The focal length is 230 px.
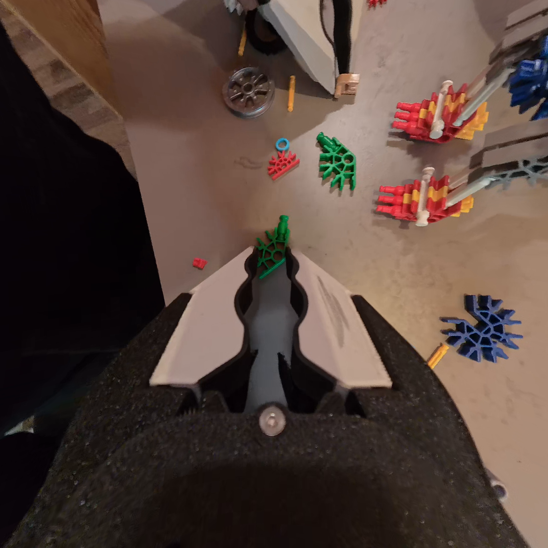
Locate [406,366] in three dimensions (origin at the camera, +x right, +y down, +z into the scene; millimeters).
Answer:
(39, 27, 68)

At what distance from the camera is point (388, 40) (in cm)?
16.2

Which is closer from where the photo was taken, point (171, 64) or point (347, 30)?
point (347, 30)

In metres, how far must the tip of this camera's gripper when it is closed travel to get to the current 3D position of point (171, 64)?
0.18

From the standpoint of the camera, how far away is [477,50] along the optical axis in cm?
15.3

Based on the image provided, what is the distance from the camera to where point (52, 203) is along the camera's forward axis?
150 mm

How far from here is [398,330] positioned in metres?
0.14

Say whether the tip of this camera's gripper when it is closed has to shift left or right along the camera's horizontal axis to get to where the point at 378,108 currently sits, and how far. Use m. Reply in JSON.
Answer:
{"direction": "right", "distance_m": 0.071}

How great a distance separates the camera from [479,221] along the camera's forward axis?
0.14m

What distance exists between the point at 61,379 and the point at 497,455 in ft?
1.02

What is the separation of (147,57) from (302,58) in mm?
139

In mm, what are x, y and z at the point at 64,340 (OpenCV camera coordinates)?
(-148, 48, 163)

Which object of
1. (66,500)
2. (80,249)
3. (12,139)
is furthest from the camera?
(80,249)

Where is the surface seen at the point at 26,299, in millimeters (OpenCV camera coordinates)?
(-146, 15, 136)

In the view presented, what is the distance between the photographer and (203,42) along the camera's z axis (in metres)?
0.18

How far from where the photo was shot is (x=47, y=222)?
146 mm

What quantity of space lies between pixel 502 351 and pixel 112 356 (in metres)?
0.31

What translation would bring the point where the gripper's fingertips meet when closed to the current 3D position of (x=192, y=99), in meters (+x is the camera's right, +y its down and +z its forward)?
(-0.064, -0.121, 0.027)

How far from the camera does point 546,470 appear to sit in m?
0.12

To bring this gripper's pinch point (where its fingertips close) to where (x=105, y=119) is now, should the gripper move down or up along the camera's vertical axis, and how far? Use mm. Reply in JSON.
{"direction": "up", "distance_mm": 924}

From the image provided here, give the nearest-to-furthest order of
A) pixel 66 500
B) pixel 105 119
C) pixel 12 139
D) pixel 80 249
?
1. pixel 66 500
2. pixel 12 139
3. pixel 80 249
4. pixel 105 119

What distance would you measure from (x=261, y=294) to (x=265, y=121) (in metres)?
0.13

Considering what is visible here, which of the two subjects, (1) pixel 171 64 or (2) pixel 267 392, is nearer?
(2) pixel 267 392

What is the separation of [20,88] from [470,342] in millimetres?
316

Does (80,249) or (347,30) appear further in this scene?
(80,249)

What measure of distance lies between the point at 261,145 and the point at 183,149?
2.38 inches

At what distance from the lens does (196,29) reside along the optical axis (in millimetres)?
185
